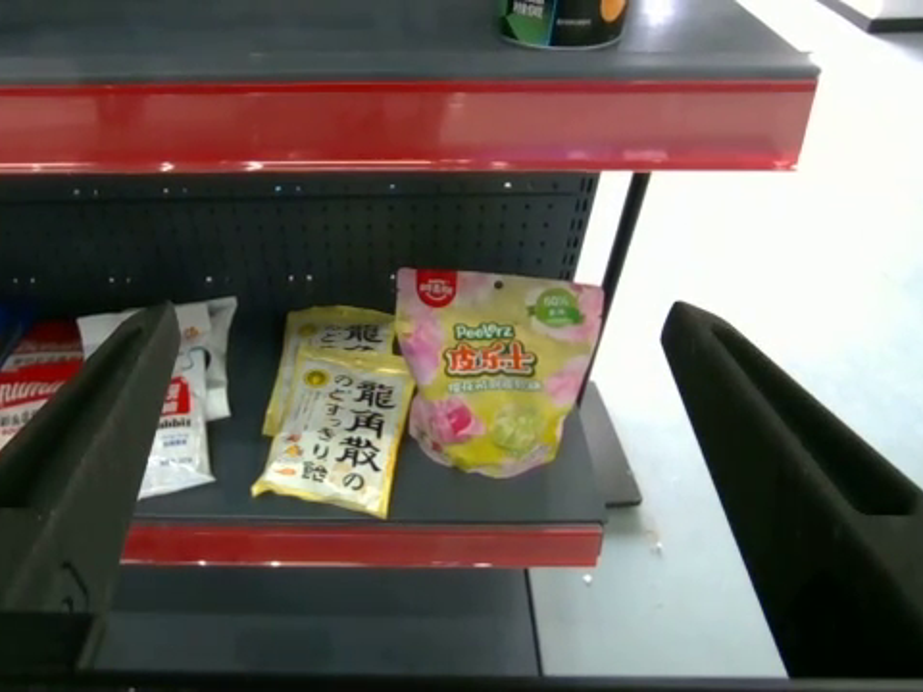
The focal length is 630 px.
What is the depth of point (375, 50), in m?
0.305
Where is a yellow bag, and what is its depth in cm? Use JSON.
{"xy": [329, 468], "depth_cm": 60.2}
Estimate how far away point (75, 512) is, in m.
0.083
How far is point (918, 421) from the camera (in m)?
1.316
